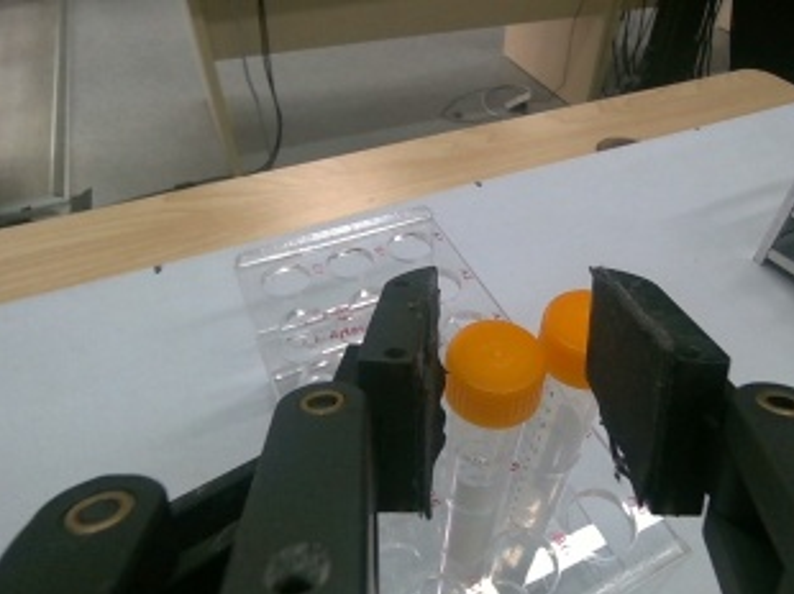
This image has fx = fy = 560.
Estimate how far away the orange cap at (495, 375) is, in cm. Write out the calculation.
Real size ≈ 2.2 cm
Edges: (495, 321), (495, 428)
Size in the image = 428 − 321 = 107 px
Depth = focal length × real size / size in the image = 560 × 2.2 / 107 = 11.5 cm
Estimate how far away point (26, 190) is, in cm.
149.4
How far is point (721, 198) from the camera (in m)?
0.372
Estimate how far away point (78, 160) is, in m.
1.617
